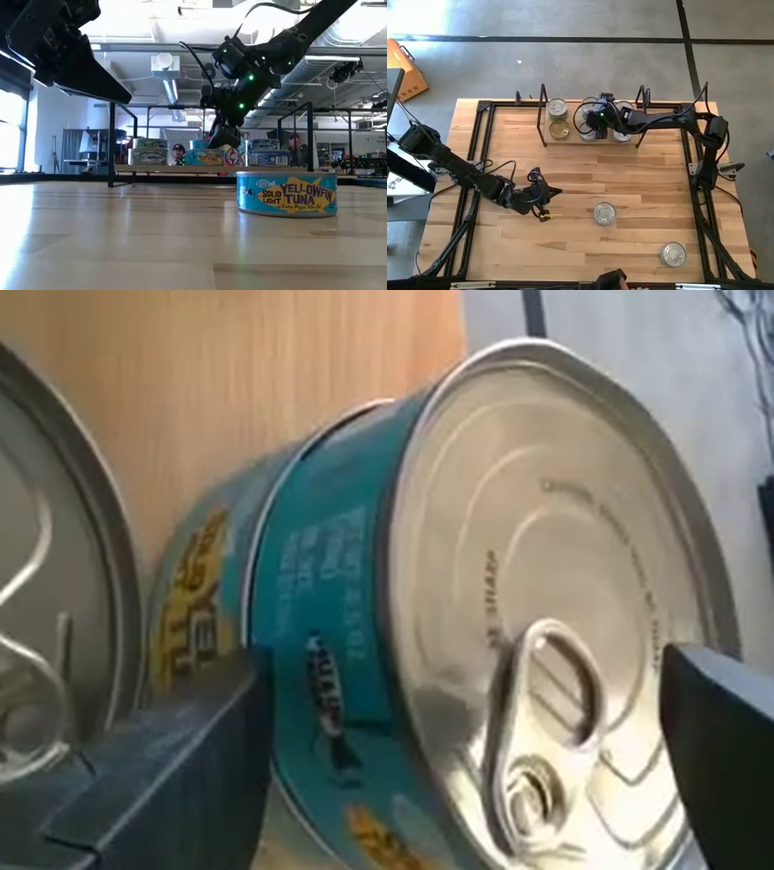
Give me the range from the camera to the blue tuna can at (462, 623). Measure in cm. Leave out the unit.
10.6

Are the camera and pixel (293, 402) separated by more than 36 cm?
No

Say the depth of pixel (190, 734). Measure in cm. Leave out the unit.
7.9

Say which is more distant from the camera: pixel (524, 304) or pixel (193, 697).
pixel (524, 304)

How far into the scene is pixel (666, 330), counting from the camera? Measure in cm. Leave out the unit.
225.3

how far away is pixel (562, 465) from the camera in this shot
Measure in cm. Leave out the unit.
12.5

